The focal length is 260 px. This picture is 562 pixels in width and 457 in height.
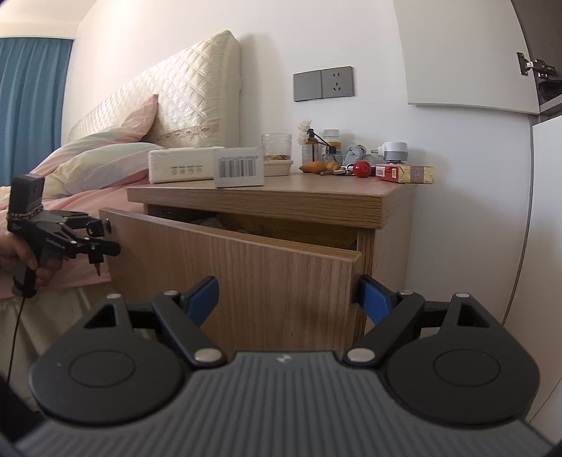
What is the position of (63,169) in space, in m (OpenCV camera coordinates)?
(-0.517, -0.112, 0.439)

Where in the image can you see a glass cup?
(276, 144)

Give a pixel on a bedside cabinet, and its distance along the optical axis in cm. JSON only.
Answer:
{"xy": [267, 202], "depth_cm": 22.9}

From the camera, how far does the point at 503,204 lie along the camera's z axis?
0.462m

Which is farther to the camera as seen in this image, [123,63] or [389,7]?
[123,63]

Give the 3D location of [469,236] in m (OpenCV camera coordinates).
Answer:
(0.450, 0.047, 0.522)

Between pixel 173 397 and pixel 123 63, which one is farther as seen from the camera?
pixel 123 63

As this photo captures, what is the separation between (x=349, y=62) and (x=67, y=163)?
75.1 centimetres

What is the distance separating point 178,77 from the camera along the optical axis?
0.721m

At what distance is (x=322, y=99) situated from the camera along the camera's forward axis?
2.123 feet

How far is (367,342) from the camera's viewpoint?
0.061m

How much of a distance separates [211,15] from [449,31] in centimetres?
84.4

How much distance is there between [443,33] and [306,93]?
0.414m

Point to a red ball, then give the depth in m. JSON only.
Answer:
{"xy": [363, 169], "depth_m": 0.409}

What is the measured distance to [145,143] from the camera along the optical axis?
1.848 feet

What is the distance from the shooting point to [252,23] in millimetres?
696

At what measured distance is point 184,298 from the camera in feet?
0.310

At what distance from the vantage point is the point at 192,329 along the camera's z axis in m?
0.068

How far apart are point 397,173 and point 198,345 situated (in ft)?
0.946

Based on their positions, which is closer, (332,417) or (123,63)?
(332,417)
